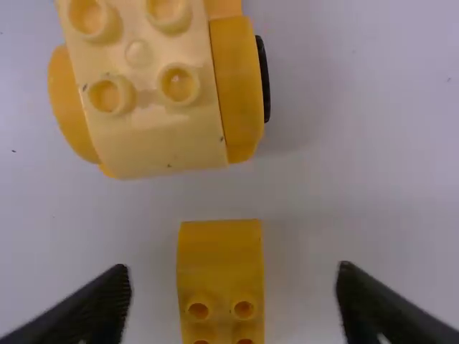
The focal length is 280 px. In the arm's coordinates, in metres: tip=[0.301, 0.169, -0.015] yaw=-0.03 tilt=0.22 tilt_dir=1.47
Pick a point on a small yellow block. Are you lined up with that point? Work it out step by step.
Small yellow block: pixel (220, 247)
Going straight down, the gripper lands at: (232, 278)
Gap right in the picture ≈ -0.004 m
Gap up in the picture ≈ 0.009 m
Picture right, in the arm's axes = (cos(yaw), sin(yaw)) = (cos(-0.03), sin(-0.03)) = (1.000, -0.030)
Picture up, in the arm's axes = (-sin(yaw), cos(yaw)) = (0.030, 1.000)
Move = gap right * picture right + gap up * picture up = -0.004 * (1.000, -0.030) + 0.009 * (0.030, 1.000) = (-0.004, 0.009) m
Target = tip + move = (0.301, 0.169) + (-0.004, 0.009) = (0.297, 0.178) m
Distance to move = sqrt((-0.004)^2 + 0.009^2) = 0.010 m
Lined up (within 0.02 m)? 0.010 < 0.02, so yes
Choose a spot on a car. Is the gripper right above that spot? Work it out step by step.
Car: pixel (157, 136)
Going straight down, the gripper lands at: (232, 278)
Gap right in the picture ≈ -0.017 m
Gap up in the picture ≈ 0.049 m
Picture right, in the arm's axes = (cos(yaw), sin(yaw)) = (cos(-0.03), sin(-0.03)) = (1.000, -0.030)
Picture up, in the arm's axes = (-sin(yaw), cos(yaw)) = (0.030, 1.000)
Move = gap right * picture right + gap up * picture up = -0.017 * (1.000, -0.030) + 0.049 * (0.030, 1.000) = (-0.016, 0.050) m
Target = tip + move = (0.301, 0.169) + (-0.016, 0.050) = (0.285, 0.219) m
Distance to move = sqrt((-0.016)^2 + 0.050^2) = 0.052 m
Lined up (within 0.02 m)? 0.052 >= 0.02, so no
